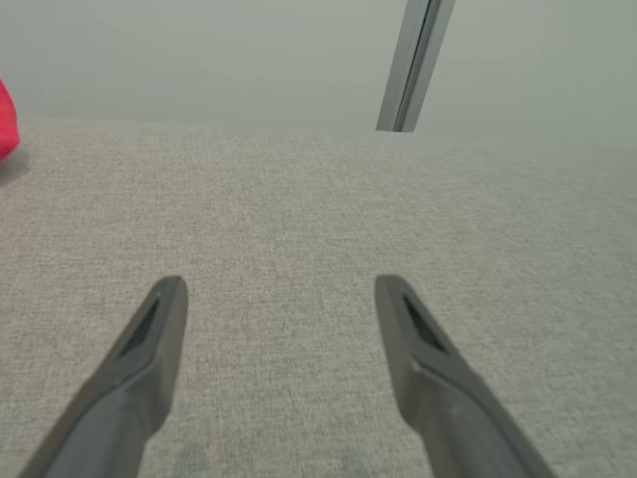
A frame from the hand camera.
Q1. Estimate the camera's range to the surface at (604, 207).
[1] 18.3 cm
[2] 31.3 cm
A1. 2

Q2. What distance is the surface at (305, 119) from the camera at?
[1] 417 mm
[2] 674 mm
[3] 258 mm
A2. 2

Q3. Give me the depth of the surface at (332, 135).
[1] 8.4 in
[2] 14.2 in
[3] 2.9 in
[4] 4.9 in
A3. 2

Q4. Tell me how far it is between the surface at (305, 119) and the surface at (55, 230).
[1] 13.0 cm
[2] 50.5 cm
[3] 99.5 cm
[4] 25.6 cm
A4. 2

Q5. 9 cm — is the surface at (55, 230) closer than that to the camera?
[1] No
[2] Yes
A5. 1

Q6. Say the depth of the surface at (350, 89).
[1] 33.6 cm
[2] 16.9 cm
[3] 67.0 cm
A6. 3

